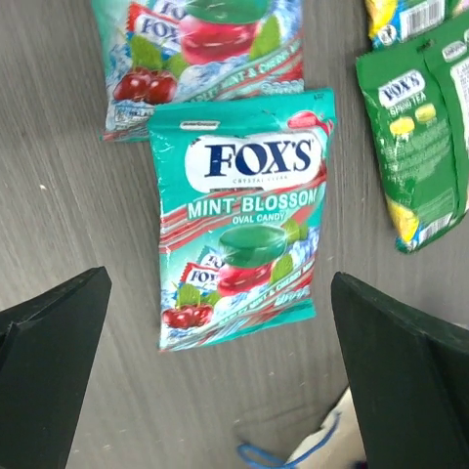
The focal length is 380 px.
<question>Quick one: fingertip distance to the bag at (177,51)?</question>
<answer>About 117 millimetres.</answer>
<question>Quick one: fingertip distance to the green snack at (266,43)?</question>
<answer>About 138 millimetres.</answer>
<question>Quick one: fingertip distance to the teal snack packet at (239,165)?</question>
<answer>About 101 millimetres.</answer>
